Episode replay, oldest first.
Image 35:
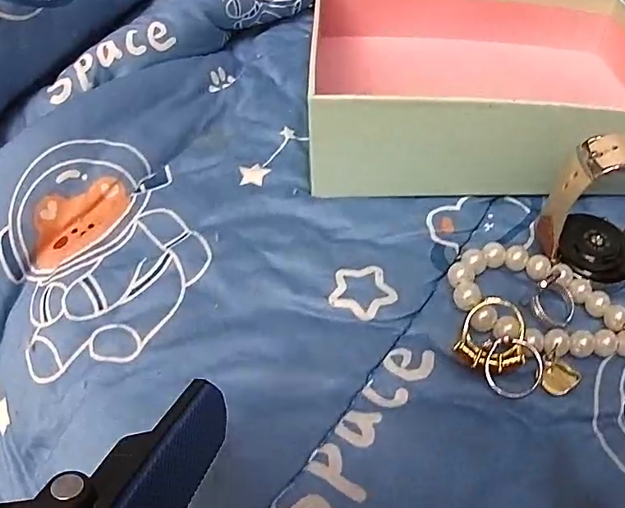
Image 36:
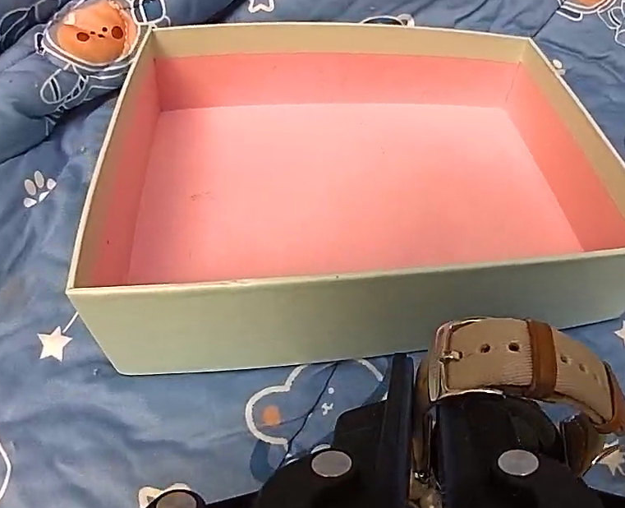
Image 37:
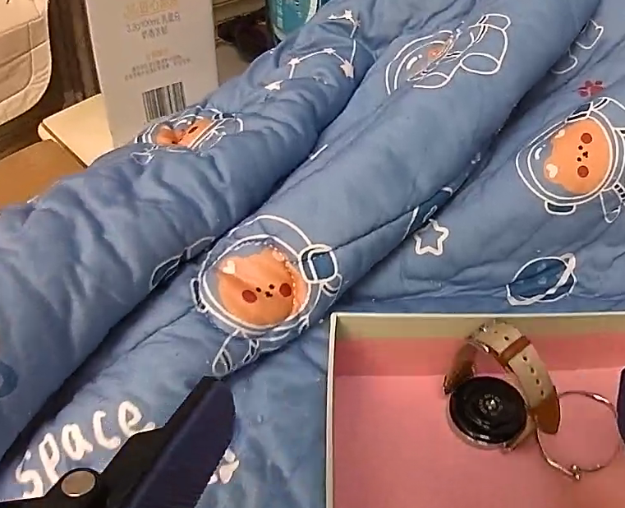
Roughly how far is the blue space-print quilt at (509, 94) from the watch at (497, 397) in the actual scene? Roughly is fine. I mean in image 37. about 170 mm
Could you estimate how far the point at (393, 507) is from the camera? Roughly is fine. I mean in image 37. about 202 mm
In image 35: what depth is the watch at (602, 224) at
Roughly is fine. about 189 mm
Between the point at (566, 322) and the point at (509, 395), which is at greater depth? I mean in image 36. the point at (566, 322)
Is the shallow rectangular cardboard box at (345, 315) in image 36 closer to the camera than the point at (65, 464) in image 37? yes
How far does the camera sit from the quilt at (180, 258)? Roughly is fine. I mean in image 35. about 178 mm
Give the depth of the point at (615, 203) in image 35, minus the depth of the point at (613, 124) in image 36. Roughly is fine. -65 mm
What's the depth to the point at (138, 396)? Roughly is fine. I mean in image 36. about 156 mm
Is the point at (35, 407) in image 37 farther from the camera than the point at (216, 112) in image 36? no
